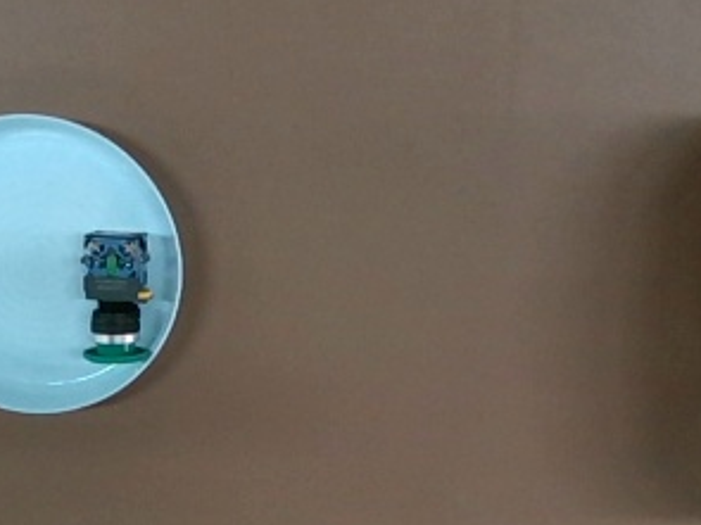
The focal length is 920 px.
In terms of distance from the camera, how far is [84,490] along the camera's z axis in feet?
1.97

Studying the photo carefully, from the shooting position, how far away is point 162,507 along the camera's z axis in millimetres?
601

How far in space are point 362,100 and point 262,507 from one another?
0.27 metres

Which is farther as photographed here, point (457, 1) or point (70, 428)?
point (70, 428)

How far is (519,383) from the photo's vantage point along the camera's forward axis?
0.58 metres

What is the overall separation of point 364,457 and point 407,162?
0.19 m

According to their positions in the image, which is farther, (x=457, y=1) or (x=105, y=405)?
(x=105, y=405)

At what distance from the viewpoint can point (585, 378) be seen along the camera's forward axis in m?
0.58

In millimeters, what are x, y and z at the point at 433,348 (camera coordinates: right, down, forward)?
(52, 53, 580)

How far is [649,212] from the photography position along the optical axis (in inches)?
22.17

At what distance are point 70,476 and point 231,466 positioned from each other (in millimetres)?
106

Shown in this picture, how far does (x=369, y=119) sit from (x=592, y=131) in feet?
0.44

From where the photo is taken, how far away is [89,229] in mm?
568

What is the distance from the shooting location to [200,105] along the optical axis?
1.825 ft

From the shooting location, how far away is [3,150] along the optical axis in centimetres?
55.9

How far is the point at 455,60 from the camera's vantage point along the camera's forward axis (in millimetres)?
550

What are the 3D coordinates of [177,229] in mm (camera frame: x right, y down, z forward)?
(-106, -21, 563)

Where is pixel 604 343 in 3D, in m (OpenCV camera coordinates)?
(0.158, 0.050, 0.577)

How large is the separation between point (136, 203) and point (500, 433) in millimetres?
270

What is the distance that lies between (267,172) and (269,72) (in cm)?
6.0
